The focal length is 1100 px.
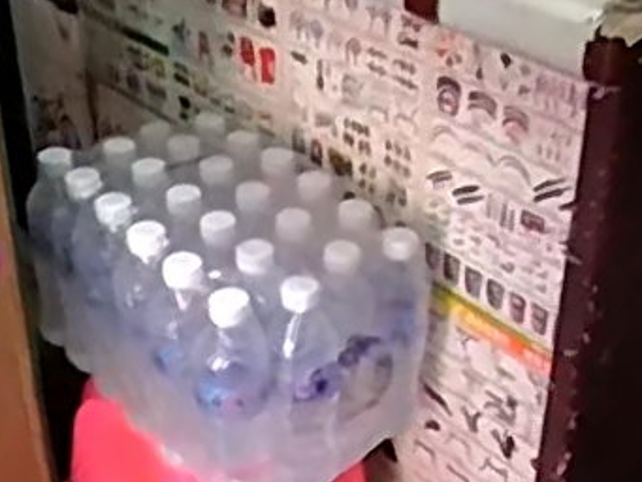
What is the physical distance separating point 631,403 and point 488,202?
287mm

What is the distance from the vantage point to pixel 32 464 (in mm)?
1116

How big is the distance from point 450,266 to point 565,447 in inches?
8.15

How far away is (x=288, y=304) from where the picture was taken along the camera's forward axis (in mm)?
915

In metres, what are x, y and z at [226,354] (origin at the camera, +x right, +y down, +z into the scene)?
(-0.076, 0.092, 0.905)

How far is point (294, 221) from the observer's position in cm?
98.7

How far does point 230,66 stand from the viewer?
1.194 meters

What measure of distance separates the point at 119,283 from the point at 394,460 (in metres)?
0.397

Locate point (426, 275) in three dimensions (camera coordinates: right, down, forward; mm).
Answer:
(101, 33, 1045)

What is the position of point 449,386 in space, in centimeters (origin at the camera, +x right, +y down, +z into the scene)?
(12.8, 14.6, 109.7)

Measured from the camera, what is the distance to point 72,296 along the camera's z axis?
110.0cm

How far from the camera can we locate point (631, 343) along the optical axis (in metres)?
1.060

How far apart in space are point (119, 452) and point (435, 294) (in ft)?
1.138

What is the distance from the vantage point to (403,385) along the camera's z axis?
105.2 cm

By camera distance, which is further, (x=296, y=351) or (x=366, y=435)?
(x=366, y=435)

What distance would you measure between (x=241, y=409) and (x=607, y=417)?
0.394 meters

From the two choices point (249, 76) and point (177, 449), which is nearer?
point (177, 449)

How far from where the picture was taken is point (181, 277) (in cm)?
92.3

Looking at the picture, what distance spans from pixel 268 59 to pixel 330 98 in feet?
0.317

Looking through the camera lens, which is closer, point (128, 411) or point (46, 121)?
point (128, 411)

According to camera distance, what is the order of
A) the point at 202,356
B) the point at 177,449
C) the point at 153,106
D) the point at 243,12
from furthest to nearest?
1. the point at 153,106
2. the point at 243,12
3. the point at 177,449
4. the point at 202,356

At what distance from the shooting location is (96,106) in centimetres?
147.2

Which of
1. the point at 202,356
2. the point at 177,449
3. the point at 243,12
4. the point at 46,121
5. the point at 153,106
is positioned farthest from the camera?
the point at 46,121
